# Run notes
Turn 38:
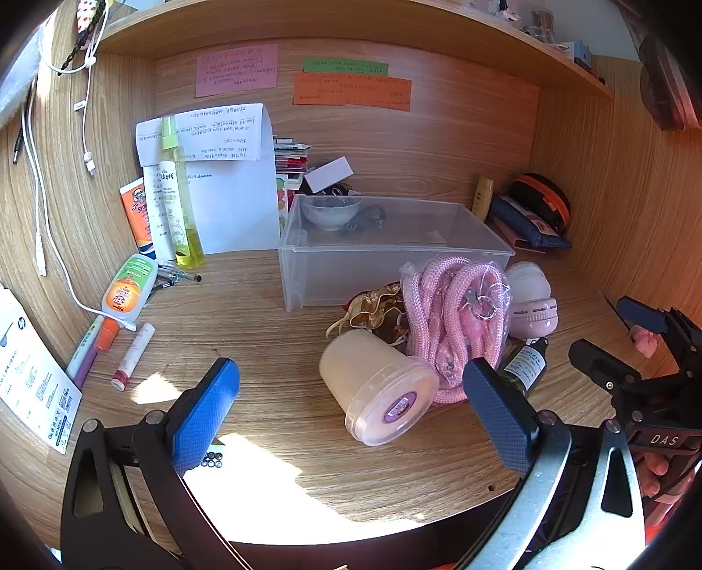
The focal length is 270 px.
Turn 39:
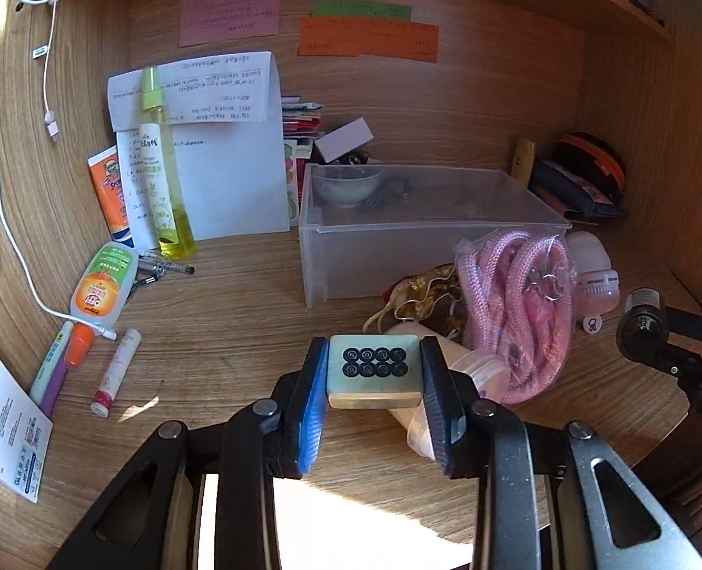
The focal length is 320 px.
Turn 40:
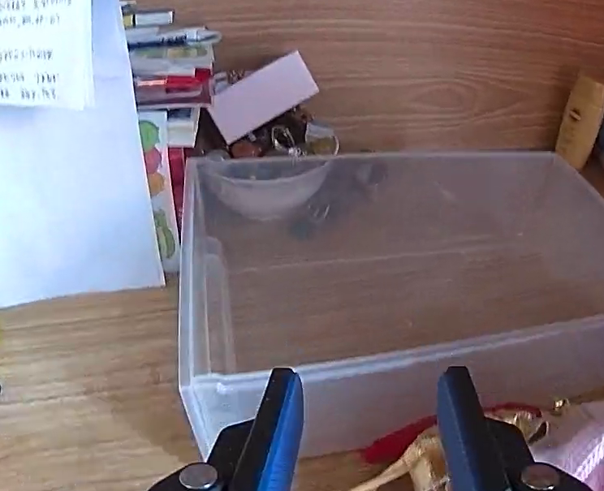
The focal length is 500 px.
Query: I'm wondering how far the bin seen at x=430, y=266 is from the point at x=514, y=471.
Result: 10.4 inches
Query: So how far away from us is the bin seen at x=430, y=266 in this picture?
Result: 13.1 inches
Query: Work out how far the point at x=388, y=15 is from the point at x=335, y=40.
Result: 1.9 inches
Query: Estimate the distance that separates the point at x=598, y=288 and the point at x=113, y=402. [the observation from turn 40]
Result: 11.8 inches
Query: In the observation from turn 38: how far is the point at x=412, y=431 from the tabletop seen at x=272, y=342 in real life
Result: 5.9 inches
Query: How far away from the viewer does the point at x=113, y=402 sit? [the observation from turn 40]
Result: 9.6 inches
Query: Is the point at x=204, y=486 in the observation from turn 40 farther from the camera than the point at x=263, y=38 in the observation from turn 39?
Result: No
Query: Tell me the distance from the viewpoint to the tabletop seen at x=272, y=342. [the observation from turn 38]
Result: 9.6 inches
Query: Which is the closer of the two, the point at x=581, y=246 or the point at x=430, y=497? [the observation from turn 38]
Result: The point at x=430, y=497
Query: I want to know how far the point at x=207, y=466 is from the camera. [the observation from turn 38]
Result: 5.5 inches
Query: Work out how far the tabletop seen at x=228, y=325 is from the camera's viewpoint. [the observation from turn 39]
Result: 10.2 inches
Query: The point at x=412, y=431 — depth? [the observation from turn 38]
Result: 7.0 inches
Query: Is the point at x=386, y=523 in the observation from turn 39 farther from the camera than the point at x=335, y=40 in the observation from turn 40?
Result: No
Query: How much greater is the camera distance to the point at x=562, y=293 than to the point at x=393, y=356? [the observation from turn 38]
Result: 6.6 inches
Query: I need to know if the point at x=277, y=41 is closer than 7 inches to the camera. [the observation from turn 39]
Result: No
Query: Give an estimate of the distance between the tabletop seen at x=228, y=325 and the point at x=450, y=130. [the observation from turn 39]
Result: 17.3 inches
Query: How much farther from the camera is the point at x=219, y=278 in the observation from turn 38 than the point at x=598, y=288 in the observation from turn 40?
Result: 1.8 inches
